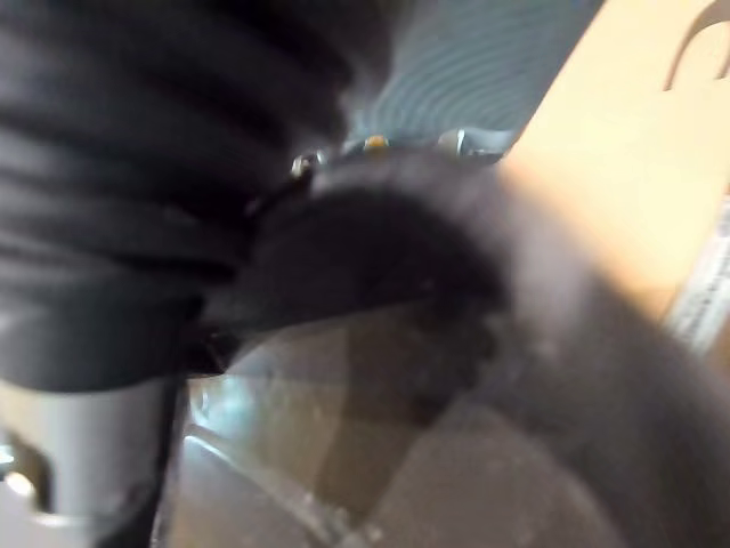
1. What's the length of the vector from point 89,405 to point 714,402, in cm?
Close to 12.6 cm.
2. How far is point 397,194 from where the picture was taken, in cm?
Estimated at 9.8 cm.
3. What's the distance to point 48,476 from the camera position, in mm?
Point 48,476 sits about 104 mm away.
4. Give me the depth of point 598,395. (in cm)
That's 7.9 cm.
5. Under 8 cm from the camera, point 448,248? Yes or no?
No.
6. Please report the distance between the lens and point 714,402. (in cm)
Depth: 6.7 cm.
